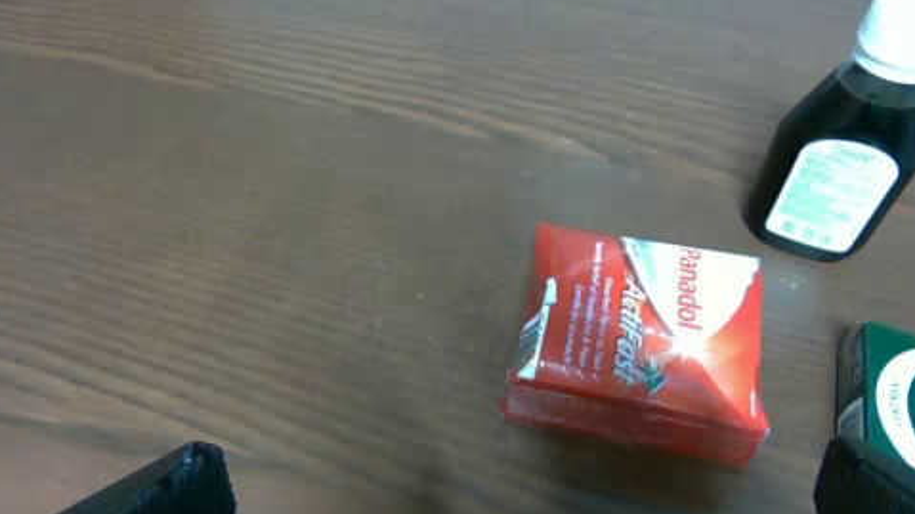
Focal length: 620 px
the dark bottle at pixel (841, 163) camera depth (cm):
23.1
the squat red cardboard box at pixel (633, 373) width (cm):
7.9
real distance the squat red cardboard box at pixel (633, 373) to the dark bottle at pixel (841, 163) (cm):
11.6
